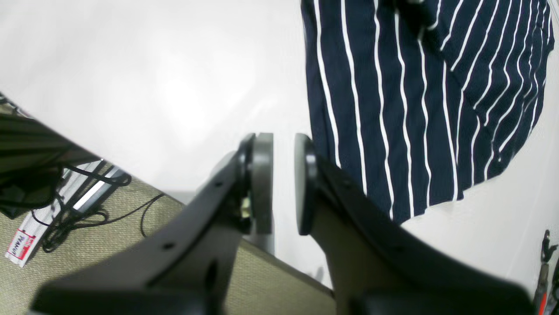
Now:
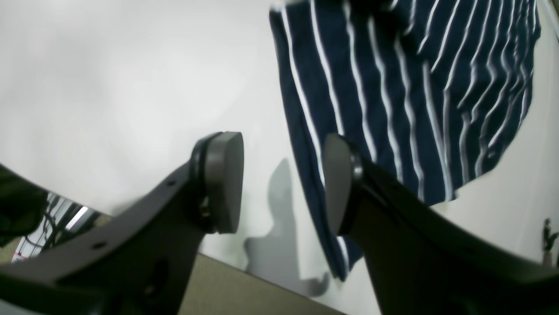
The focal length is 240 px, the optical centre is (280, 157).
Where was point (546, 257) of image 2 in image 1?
[544, 268]
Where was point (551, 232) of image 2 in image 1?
[550, 244]
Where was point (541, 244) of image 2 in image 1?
[540, 254]
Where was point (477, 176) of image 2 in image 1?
[485, 178]
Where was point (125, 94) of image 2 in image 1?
[167, 68]
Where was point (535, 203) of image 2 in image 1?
[537, 213]
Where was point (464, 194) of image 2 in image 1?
[471, 195]
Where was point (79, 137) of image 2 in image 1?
[122, 104]
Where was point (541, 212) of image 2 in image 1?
[541, 221]
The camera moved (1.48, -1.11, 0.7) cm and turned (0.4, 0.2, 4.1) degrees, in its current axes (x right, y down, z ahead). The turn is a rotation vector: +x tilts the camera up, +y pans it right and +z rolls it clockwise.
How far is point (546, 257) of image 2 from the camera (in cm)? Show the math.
Same point in image 1: (544, 268)
Lens distortion: too large to triangulate
Depth ≈ 42.9 cm
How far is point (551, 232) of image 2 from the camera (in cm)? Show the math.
Same point in image 1: (550, 244)
Lens distortion: too large to triangulate
Depth ≈ 43.5 cm
